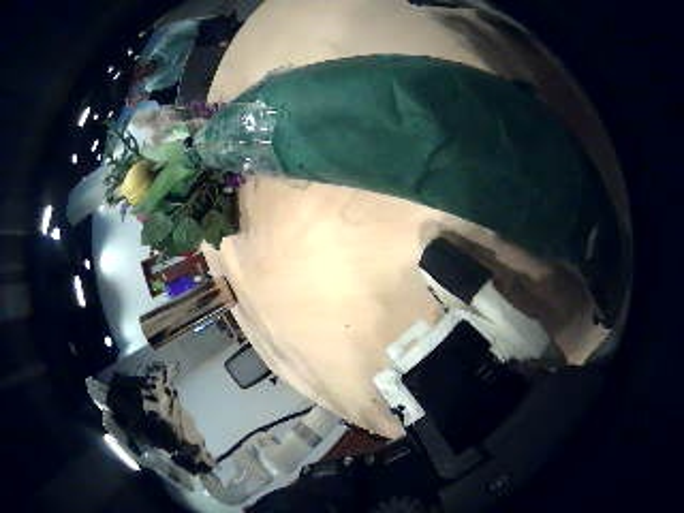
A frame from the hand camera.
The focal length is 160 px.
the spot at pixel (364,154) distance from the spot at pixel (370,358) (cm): 14.6
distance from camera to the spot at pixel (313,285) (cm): 13.4
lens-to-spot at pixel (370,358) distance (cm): 12.2
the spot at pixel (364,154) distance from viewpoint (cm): 2.7
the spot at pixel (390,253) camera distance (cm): 8.1
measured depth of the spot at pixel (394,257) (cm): 8.0
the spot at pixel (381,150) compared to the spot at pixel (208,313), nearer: spot at pixel (381,150)
